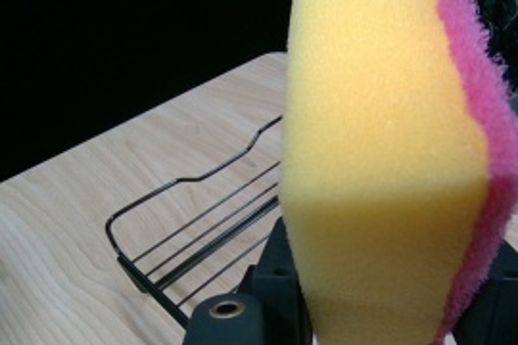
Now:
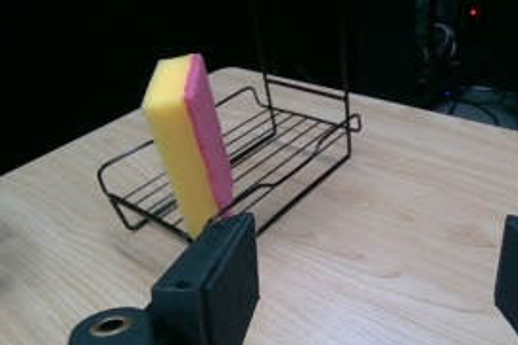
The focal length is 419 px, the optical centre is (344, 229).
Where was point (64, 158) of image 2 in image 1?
[77, 163]
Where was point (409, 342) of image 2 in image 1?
out of view
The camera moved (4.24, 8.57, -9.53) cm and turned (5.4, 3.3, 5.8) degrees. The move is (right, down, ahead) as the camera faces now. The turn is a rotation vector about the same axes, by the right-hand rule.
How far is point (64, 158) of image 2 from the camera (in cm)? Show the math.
Same point in image 1: (77, 163)
Lens distortion: small
With the camera's turn undone = (77, 163) rotated by (-5.4, -3.3, -5.8) degrees = (40, 230)
Parallax in y = 230 − 158 = 72 px
Pixels from centre = 230 − 229 = 1 px
Depth = (focal length × move down − pixels from centre × move ahead) / parallax = (419 × 8.57 − 1 × (-9.53)) / 72 = (3590.83 − (-9.53)) / 72 = 3600.36 / 72 = 50.0 cm
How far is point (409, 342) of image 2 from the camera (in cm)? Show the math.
Same point in image 1: out of view, so can't triangulate
Estimated depth ≈ 26.6 cm
